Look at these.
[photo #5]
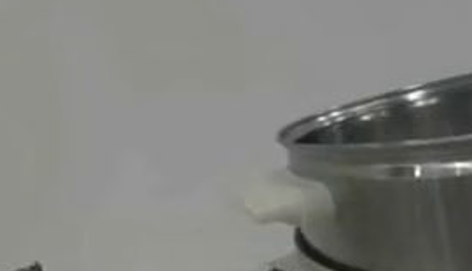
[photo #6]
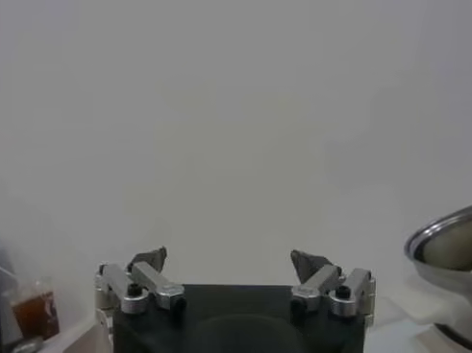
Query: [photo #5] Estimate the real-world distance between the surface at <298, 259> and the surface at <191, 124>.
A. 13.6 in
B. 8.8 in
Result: A
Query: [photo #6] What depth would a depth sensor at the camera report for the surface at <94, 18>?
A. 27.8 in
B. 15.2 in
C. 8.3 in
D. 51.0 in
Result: A
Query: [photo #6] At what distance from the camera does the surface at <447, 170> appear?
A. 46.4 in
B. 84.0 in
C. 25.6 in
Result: C
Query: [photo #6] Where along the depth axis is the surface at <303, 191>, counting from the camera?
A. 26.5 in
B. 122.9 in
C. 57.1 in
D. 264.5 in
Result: A
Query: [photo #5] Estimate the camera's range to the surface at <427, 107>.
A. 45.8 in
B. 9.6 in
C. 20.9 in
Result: C
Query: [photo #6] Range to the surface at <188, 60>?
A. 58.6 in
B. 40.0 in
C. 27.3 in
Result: C
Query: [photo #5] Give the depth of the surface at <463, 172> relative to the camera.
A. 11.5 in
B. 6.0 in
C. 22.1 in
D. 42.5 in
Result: A
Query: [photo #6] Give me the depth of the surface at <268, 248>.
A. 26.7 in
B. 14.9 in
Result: A
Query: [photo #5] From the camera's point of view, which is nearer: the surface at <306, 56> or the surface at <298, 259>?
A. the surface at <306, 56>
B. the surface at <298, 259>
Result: B
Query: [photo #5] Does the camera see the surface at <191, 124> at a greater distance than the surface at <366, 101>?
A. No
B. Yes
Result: B
